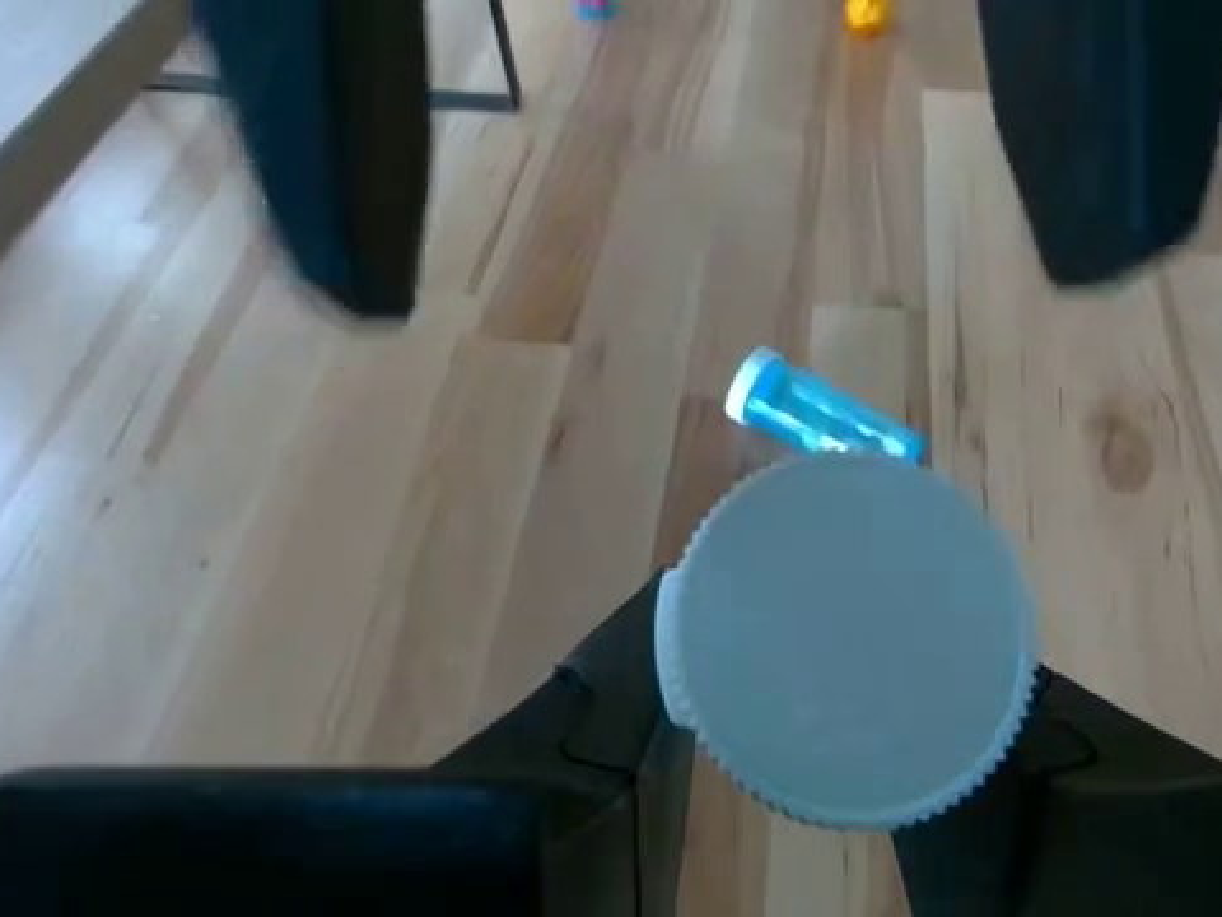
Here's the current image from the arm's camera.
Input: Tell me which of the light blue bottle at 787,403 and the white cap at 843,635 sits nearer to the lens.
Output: The white cap is closest.
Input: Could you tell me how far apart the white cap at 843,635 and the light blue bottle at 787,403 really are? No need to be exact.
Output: 0.21m or so.
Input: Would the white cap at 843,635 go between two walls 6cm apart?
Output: Yes.
